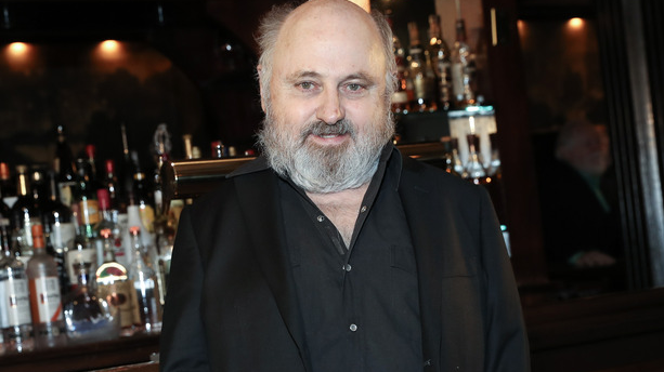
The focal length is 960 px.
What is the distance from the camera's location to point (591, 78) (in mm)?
6434

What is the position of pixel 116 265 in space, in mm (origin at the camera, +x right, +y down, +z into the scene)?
(-538, 199, 2374)

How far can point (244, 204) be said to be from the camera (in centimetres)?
148

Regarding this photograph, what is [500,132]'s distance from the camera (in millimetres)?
2878

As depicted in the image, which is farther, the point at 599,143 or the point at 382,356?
the point at 599,143

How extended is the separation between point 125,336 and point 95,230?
509 millimetres

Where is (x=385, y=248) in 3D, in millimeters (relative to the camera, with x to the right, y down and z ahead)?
(80, 94, 1445)

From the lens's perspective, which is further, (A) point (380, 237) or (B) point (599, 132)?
(B) point (599, 132)

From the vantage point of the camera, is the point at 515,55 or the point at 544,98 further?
the point at 544,98

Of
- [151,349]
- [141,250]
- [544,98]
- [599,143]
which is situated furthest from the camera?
[544,98]

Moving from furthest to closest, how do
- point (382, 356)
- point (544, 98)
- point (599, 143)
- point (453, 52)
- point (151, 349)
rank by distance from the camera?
point (544, 98) > point (599, 143) > point (453, 52) > point (151, 349) > point (382, 356)

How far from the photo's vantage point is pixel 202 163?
1755mm

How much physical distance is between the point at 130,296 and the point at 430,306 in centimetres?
121

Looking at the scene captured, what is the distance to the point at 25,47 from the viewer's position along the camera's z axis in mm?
2950

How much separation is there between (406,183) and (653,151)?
5.43 feet

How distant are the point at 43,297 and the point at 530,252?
1.40m

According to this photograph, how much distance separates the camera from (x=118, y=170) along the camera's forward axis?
303cm

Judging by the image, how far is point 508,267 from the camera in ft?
4.80

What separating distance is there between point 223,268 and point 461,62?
1728 mm

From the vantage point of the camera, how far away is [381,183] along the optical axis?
153 cm

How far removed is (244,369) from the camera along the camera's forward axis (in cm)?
136

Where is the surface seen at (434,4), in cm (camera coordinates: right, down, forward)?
(32, -57, 300)

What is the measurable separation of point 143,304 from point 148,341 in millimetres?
308
